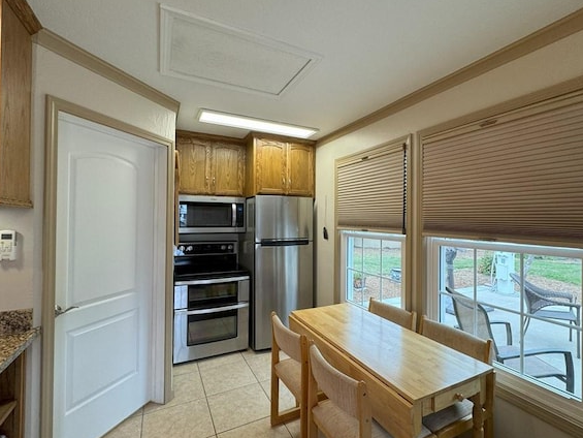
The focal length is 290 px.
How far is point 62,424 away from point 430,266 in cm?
262

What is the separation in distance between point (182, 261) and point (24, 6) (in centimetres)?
252

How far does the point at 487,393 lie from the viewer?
56.2 inches

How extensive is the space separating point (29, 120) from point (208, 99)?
3.93 ft

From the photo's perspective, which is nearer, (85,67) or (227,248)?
(85,67)

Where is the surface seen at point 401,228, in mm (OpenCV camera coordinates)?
(913, 80, 2327)

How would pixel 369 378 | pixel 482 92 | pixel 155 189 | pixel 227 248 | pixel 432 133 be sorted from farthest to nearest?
pixel 227 248 > pixel 155 189 > pixel 432 133 > pixel 482 92 > pixel 369 378

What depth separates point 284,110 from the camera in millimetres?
2622

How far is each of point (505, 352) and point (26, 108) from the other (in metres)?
3.02

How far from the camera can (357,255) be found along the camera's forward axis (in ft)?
10.1

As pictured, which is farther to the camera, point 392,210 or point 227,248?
point 227,248

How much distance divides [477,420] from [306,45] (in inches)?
86.3

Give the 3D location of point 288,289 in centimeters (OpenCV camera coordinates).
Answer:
(-3, 83, 340)

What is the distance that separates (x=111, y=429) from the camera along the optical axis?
2117 mm

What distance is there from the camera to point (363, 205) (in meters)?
2.79

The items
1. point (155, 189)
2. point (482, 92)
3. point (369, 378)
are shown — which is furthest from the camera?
point (155, 189)

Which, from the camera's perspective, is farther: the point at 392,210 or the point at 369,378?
the point at 392,210

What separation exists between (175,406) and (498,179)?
9.38ft

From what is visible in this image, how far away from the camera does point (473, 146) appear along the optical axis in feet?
5.86

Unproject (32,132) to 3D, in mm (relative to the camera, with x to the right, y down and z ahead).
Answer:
(-1363, -456, 1587)

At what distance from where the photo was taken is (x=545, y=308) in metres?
1.53

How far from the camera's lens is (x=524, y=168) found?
1.51 m

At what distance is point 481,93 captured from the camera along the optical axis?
5.75ft
